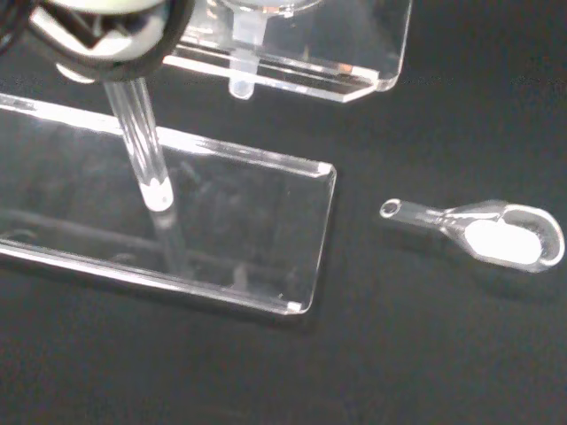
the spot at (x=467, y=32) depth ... 40.6 centimeters.
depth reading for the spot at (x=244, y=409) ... 27.9 centimeters.
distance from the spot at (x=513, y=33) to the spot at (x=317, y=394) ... 30.3 centimeters.
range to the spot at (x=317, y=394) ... 28.5 centimeters.
